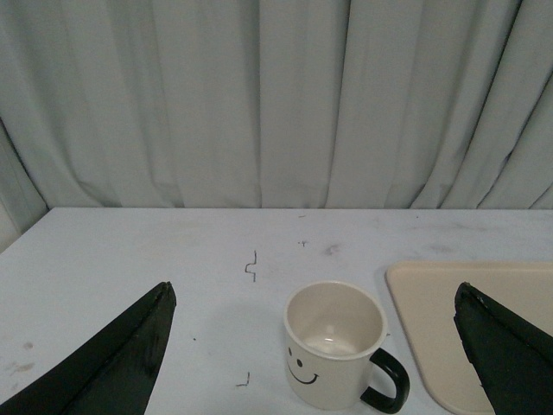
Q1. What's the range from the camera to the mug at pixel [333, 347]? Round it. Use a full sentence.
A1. The mug at pixel [333, 347] lies at roughly 15 in from the camera.

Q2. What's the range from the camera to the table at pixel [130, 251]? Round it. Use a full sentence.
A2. The table at pixel [130, 251] lies at roughly 21 in from the camera.

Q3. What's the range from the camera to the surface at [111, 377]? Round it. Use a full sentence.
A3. The surface at [111, 377] lies at roughly 3 in from the camera.

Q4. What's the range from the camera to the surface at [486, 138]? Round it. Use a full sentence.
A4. The surface at [486, 138] lies at roughly 21 in from the camera.

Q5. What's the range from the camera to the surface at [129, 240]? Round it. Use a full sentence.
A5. The surface at [129, 240] lies at roughly 22 in from the camera.

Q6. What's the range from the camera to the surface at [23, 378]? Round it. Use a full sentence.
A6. The surface at [23, 378] lies at roughly 14 in from the camera.

